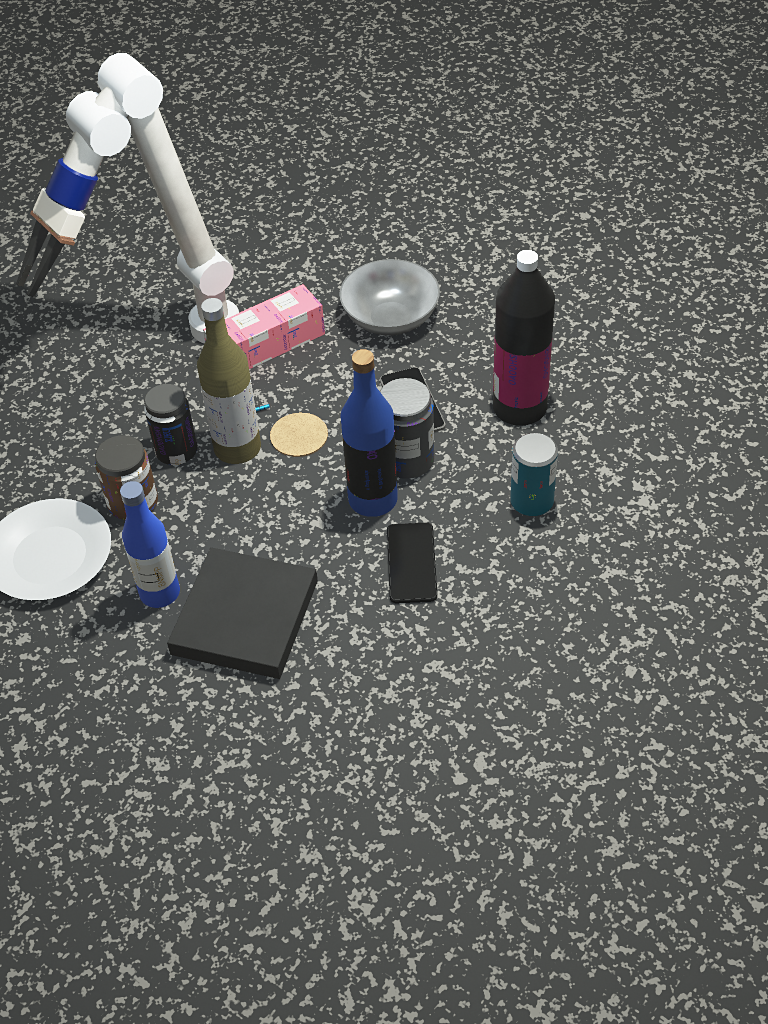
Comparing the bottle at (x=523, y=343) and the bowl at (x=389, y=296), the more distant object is the bowl.
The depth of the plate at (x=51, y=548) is 2.12 meters.
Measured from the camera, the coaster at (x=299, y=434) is 2.24 meters away.
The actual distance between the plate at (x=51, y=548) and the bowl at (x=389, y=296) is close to 0.74 meters.
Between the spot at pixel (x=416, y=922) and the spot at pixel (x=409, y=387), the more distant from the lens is the spot at pixel (x=409, y=387).
